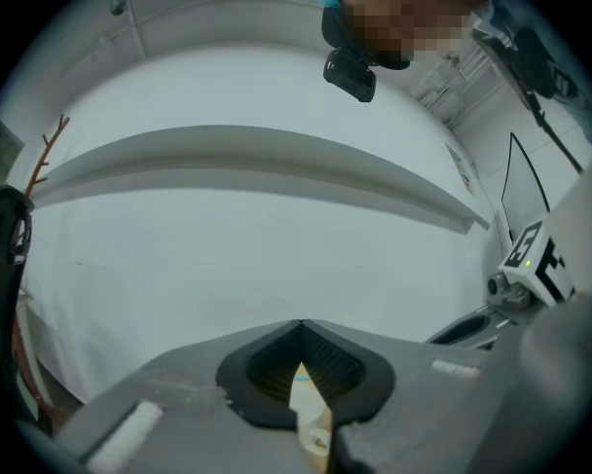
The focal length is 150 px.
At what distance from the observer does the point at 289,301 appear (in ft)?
1.458

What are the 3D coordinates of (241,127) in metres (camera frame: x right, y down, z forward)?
(-0.165, -0.342, 0.381)

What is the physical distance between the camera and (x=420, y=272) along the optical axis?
619 millimetres

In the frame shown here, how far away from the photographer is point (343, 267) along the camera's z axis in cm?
51.5

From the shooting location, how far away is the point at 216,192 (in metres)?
0.463

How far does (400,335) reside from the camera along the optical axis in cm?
52.0

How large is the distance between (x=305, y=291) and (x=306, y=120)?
23.41 inches

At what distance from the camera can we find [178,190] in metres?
0.431

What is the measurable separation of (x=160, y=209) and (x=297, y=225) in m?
0.492

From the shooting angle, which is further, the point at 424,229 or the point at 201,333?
the point at 424,229

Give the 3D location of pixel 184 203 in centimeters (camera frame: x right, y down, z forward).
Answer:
(-38.0, -11.6, 42.7)

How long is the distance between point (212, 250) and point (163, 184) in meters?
0.334

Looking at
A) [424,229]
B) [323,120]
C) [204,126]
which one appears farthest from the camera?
[424,229]

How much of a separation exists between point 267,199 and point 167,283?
434 millimetres

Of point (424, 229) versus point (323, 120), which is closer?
point (323, 120)

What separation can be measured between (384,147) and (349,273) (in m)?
0.552

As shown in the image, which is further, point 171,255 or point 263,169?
point 263,169

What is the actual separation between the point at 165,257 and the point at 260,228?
332mm

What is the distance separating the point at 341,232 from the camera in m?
0.543

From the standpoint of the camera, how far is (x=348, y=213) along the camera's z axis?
569 millimetres

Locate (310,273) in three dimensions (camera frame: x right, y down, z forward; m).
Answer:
(0.047, 0.121, 0.480)

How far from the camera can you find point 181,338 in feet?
1.092

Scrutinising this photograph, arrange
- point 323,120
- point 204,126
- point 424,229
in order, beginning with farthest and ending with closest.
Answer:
point 424,229 → point 323,120 → point 204,126
